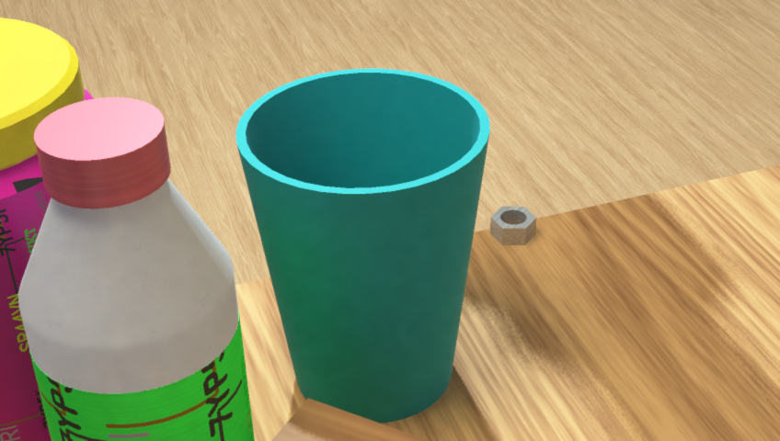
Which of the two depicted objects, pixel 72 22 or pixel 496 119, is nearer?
pixel 496 119

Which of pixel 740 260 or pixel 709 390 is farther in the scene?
pixel 740 260

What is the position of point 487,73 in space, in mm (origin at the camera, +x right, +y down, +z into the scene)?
(165, -250, 2091)

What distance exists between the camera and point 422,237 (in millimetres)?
365

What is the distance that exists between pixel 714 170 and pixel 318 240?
1533 millimetres

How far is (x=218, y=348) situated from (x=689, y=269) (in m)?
0.23

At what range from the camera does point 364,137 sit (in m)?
0.42

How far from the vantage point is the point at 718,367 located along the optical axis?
43.2 centimetres

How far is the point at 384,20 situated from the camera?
7.476ft

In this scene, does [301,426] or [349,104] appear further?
[349,104]

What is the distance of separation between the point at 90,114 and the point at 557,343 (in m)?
0.21

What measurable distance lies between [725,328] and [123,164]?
0.26 m

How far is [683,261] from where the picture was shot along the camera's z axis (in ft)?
1.59

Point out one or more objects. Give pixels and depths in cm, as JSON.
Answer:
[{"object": "cup", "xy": [371, 245], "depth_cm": 36.1}, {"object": "bottle", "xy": [129, 289], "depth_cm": 29.0}]

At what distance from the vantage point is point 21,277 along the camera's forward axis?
345mm

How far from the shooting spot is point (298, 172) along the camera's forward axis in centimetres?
41.7

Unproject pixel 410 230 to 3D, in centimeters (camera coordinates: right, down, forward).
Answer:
(0.6, 0.3, 36.1)

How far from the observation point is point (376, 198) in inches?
13.78
